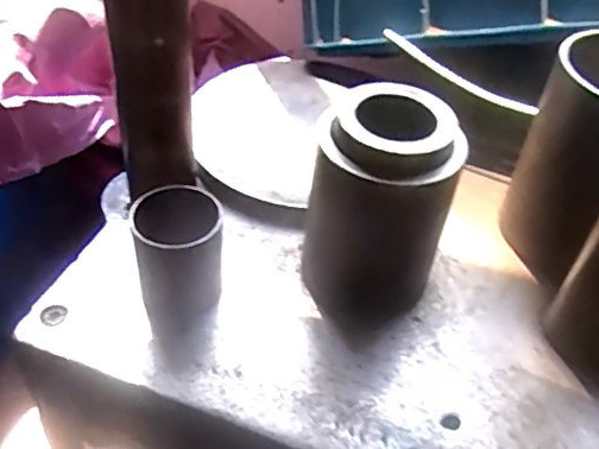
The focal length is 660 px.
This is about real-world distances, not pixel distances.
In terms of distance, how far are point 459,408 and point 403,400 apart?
0.043 meters

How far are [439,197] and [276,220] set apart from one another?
0.573ft

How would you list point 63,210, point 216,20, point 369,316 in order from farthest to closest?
1. point 216,20
2. point 63,210
3. point 369,316

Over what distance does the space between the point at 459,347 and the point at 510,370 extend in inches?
1.71

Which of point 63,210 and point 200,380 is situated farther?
point 63,210

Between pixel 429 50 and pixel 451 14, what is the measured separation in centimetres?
4.3

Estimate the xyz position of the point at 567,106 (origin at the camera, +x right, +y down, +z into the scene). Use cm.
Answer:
(22.5, -9.9, 55.2)

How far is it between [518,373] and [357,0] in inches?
17.87

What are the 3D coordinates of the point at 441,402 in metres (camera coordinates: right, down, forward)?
(0.109, 0.137, 0.507)

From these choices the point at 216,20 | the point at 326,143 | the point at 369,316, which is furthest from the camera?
the point at 216,20

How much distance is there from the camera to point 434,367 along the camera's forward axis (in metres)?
0.530

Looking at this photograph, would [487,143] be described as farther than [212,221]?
Yes

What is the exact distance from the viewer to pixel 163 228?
19.35 inches

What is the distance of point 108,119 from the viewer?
32.18 inches

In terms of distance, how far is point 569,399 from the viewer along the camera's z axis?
0.514 meters

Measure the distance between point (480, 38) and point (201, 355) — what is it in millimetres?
441

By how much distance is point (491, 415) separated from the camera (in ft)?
1.640

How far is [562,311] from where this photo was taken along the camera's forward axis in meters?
0.534

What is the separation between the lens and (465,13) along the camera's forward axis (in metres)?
0.700

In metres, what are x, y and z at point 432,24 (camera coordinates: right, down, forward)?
(0.143, -0.216, 0.713)

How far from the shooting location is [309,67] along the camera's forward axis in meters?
0.804

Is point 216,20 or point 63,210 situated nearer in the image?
point 63,210

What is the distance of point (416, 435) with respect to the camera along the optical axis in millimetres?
485
